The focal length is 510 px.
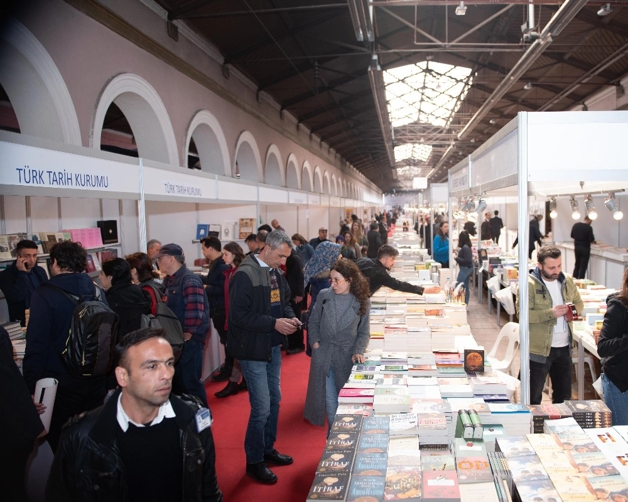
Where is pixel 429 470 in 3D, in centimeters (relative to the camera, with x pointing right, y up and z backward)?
(43, -82, -191)

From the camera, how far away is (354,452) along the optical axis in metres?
2.08

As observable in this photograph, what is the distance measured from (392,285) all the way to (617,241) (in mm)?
7862

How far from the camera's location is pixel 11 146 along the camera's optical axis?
8.09ft

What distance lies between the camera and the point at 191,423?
1.75 meters

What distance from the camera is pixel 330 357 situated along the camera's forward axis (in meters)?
3.39

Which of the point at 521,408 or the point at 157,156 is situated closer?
the point at 521,408

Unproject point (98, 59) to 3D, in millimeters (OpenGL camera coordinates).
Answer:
(-2096, 1858, -4969)

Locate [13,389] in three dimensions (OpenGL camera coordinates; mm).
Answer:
(-1245, -577, -2119)

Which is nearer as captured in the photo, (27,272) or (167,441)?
(167,441)

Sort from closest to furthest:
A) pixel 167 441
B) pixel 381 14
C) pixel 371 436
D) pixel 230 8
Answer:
1. pixel 167 441
2. pixel 371 436
3. pixel 230 8
4. pixel 381 14

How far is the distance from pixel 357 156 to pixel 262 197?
20919mm

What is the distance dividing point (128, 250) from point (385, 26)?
5.50 m

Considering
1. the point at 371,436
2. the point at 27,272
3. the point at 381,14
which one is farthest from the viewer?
the point at 381,14

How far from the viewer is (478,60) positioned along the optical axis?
950cm

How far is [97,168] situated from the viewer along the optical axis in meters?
3.18

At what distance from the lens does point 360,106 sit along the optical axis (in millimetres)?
14383

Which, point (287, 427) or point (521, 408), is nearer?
point (521, 408)

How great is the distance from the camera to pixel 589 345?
14.0 ft

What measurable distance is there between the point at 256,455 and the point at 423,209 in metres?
14.3

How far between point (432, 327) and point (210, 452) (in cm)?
244

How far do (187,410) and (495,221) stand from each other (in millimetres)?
14950

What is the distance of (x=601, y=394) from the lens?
10.5 feet
